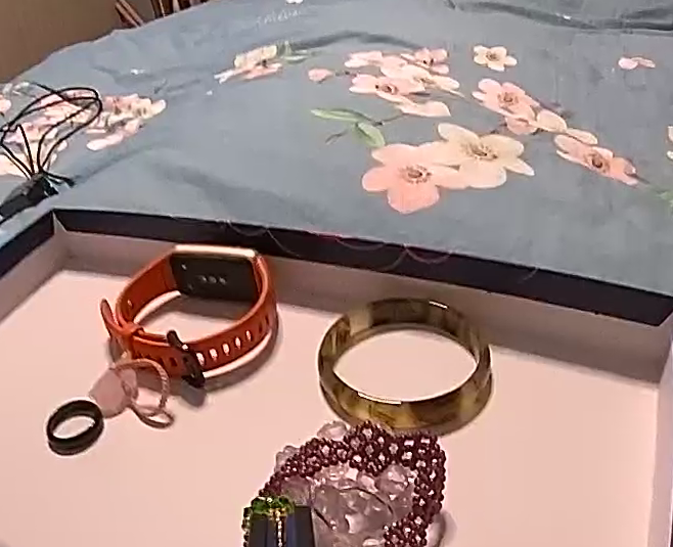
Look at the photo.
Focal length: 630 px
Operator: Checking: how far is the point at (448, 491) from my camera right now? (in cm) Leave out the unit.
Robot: 18.2
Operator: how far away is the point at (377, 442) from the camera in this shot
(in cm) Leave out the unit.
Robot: 17.1
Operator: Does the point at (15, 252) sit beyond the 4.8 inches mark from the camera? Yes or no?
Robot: Yes
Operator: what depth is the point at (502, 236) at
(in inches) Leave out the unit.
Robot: 16.8
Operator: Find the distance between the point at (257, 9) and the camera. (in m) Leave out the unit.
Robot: 1.295
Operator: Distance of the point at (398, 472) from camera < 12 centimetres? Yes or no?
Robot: No
